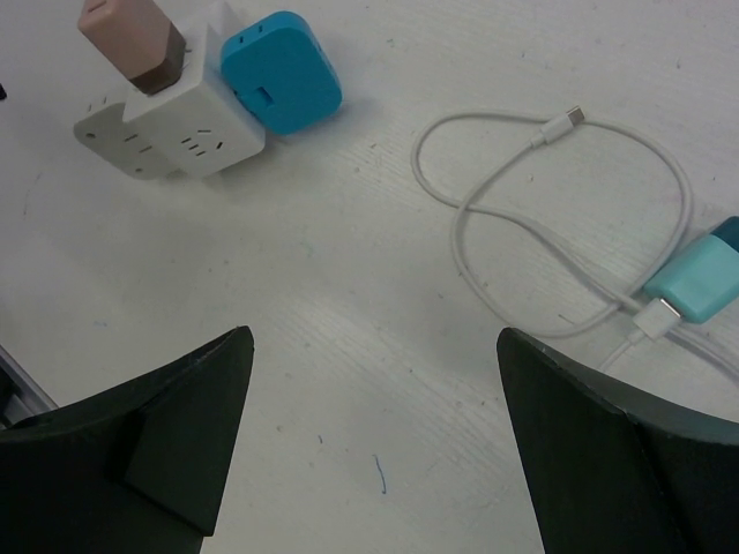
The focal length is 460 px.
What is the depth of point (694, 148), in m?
0.233
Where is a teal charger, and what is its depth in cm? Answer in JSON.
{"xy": [275, 66], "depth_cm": 25.2}
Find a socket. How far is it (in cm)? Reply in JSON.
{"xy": [117, 141], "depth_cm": 30.0}
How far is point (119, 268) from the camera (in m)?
0.364
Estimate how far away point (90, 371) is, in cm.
36.7
